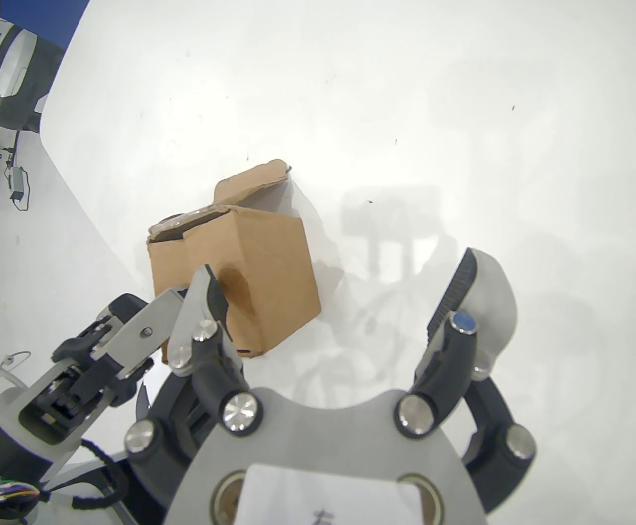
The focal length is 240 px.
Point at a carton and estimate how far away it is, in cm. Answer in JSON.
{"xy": [237, 259], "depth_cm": 12.9}
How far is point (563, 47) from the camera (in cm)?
13.9
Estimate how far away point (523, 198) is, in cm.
15.0
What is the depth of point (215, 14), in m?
0.225
